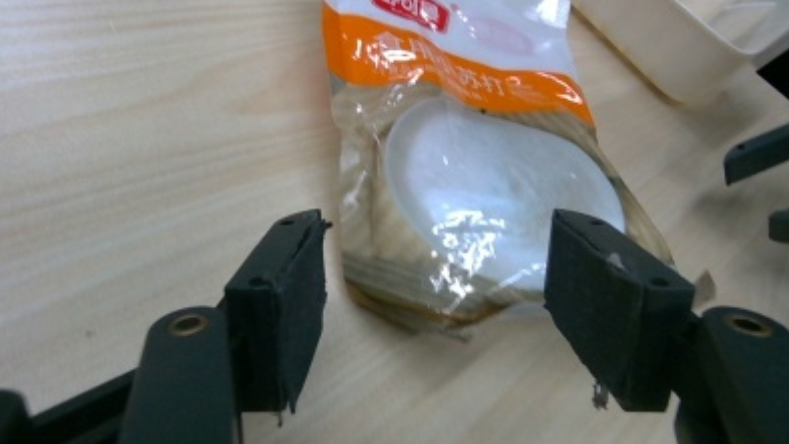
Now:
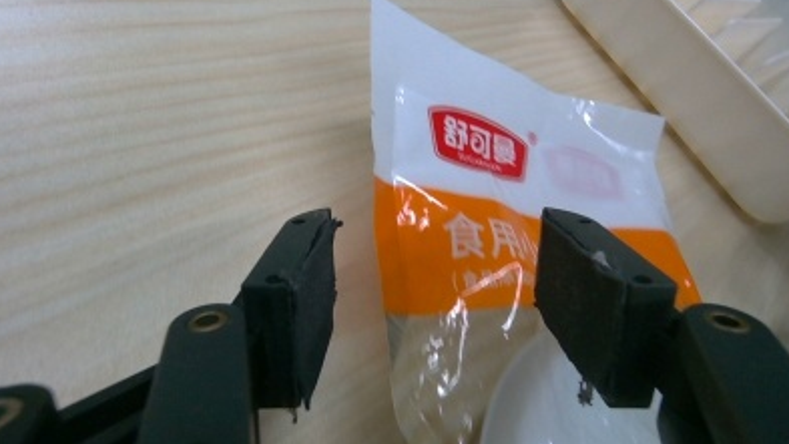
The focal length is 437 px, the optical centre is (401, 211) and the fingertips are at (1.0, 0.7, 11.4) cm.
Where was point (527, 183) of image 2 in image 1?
[448, 35]
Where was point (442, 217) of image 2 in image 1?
[374, 33]
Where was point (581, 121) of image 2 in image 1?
[498, 2]
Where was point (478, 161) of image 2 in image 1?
[407, 15]
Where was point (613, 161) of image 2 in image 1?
[527, 32]
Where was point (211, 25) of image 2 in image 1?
out of view
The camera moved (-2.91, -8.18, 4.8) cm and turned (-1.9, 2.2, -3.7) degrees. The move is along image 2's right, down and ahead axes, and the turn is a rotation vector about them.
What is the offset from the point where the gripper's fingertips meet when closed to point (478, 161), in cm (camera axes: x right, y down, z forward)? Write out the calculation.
Match in image 1: (407, 15)
Lens distortion: small
Without the rotation = (407, 15) rotated by (1.9, -2.2, 3.7) degrees = (403, -2)
Disparity in y = -2 - 161 = -163 px
Pixels from centre = -2 - 211 = -213 px
Depth = (focal length × move down - pixels from centre × move ahead) / disparity = (437 × (-8.18) - (-213) × 4.8) / (-163) = (-3574.66 - (-1022.4)) / (-163) = -2552.26 / (-163) = 15.7 cm
Right of the camera = (x - centre x) × depth / focal length = (478 - 401) × 15.7 / 437 = 2.8 cm
Down from the camera = (y - centre y) × depth / focal length = (161 - 211) × 15.7 / 437 = -1.8 cm
From the fingertips = (right, down, depth) - fingertips = (2.8, -1.8, 15.7) - (1.0, 0.7, 11.4) = (1.8, -2.5, 4.3) cm
Is that point where the fingertips would close? no
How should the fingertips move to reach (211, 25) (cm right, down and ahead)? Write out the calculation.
Match in image 1: out of view, so can't triangulate
Depth by eye ≈ 15.9 cm
Right of the camera = (x - centre x) × depth / focal length = (211 - 401) × 15.9 / 437 = -6.9 cm
Down from the camera = (y - centre y) × depth / focal length = (25 - 211) × 15.9 / 437 = -6.8 cm
From the fingertips = (right, down, depth) - fingertips = (-6.9, -6.8, 15.9) - (1.0, 0.7, 11.4) = (-7.9, -7.5, 4.5) cm
Is that point where the fingertips would close? no
